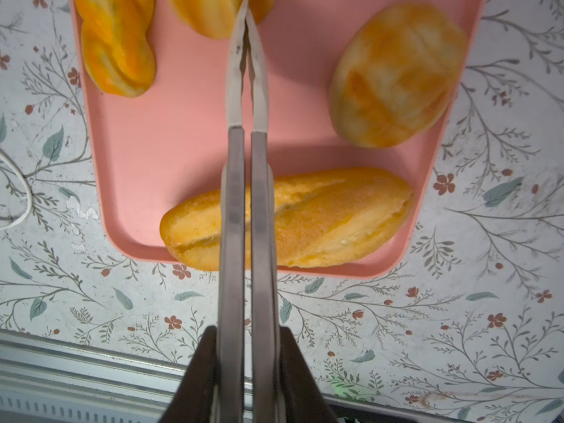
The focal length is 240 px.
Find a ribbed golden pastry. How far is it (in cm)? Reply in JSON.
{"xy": [400, 65], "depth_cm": 13.3}
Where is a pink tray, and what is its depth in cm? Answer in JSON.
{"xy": [160, 134], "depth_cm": 19.3}
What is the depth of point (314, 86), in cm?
17.8
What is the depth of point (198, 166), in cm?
20.1
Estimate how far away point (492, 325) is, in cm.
24.8
